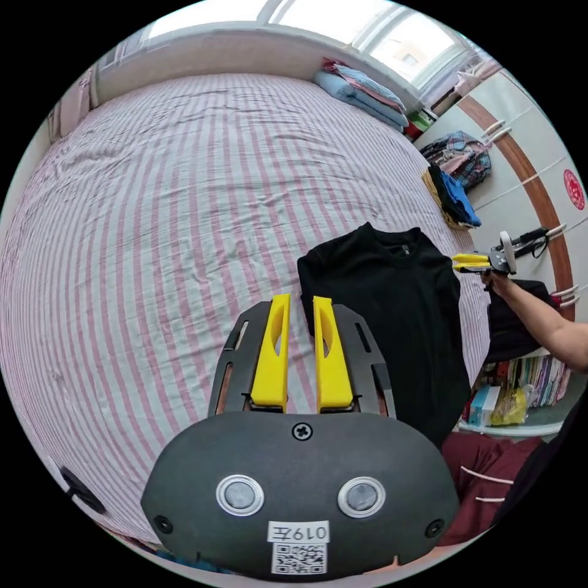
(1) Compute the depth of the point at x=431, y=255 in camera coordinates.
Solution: 0.438 metres.
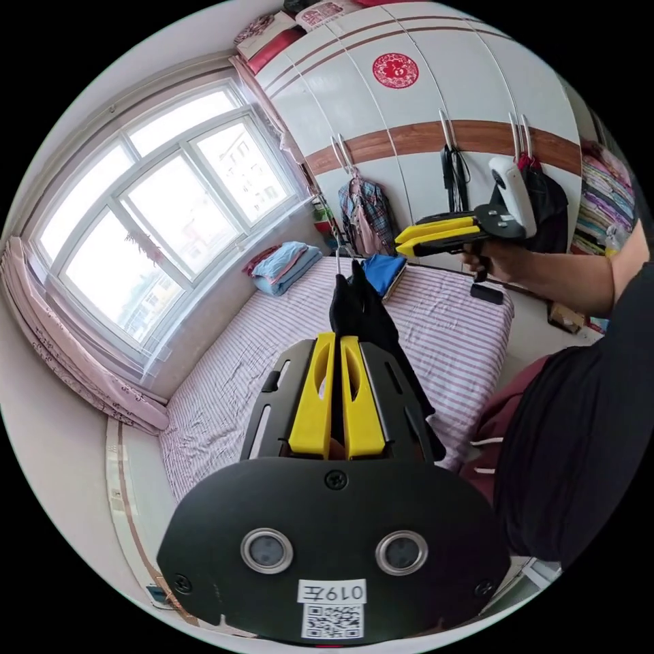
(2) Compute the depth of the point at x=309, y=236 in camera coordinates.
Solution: 2.482 metres.
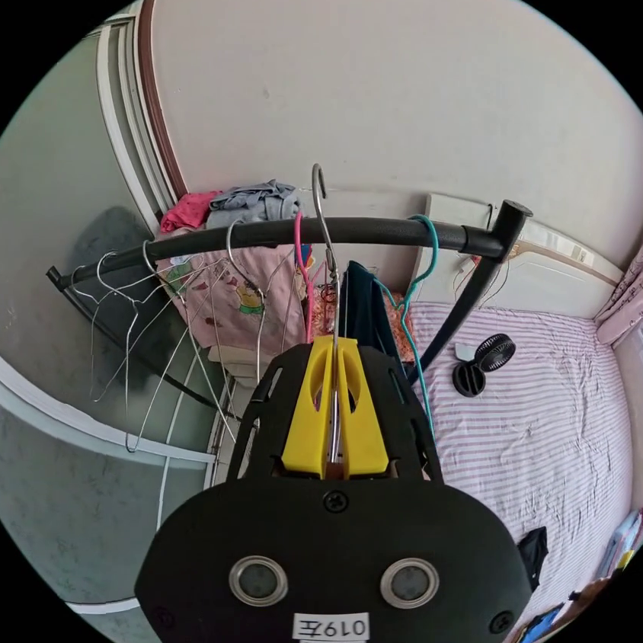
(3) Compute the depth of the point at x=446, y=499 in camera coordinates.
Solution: 0.040 metres.
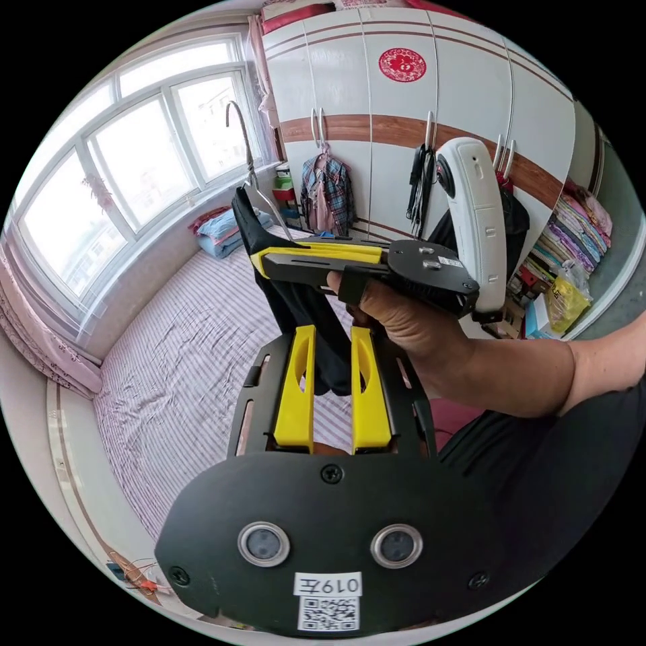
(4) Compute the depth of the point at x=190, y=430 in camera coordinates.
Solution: 0.838 metres.
